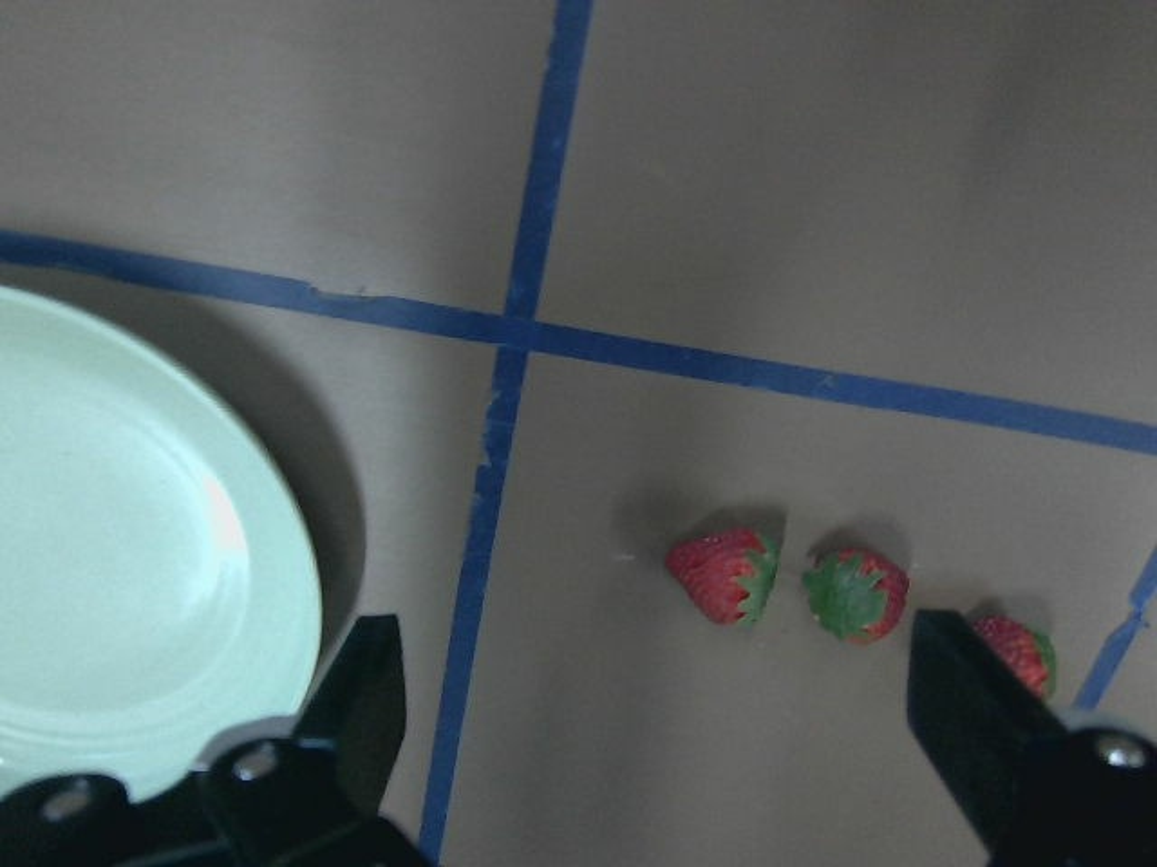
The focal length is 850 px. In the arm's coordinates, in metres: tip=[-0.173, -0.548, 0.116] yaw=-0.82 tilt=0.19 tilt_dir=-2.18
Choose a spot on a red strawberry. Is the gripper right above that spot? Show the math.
Red strawberry: pixel (725, 569)
Where the gripper would land: (621, 411)
Gap right in the picture ≈ 0.031 m
Gap up in the picture ≈ -0.044 m
Picture right, in the arm's axes = (cos(yaw), sin(yaw)) = (cos(-0.82), sin(-0.82)) = (0.682, -0.731)
Picture up, in the arm's axes = (-sin(yaw), cos(yaw)) = (0.731, 0.682)
Move = gap right · picture right + gap up · picture up = 0.031 · (0.682, -0.731) + (-0.044) · (0.731, 0.682) = (-0.011, -0.053) m
New position = tip + move = (-0.173, -0.548) + (-0.011, -0.053) = (-0.184, -0.601) m
Distance to move = √((-0.011)² + (-0.053)²) = 0.054 m
Lined up (within 0.02 m)? 0.054 ≥ 0.02, so no
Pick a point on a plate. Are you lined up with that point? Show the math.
Plate: pixel (163, 600)
Where the gripper would land: (621, 411)
Gap right in the picture ≈ -0.156 m
Gap up in the picture ≈ -0.062 m
Picture right, in the arm's axes = (cos(yaw), sin(yaw)) = (cos(-0.82), sin(-0.82)) = (0.682, -0.731)
Picture up, in the arm's axes = (-sin(yaw), cos(yaw)) = (0.731, 0.682)
Move = gap right · picture right + gap up · picture up = -0.156 · (0.682, -0.731) + (-0.062) · (0.731, 0.682) = (-0.152, 0.072) m
New position = tip + move = (-0.173, -0.548) + (-0.152, 0.072) = (-0.325, -0.476) m
Distance to move = √((-0.152)² + 0.072²) = 0.168 m
Lined up (within 0.02 m)? 0.168 ≥ 0.02, so no
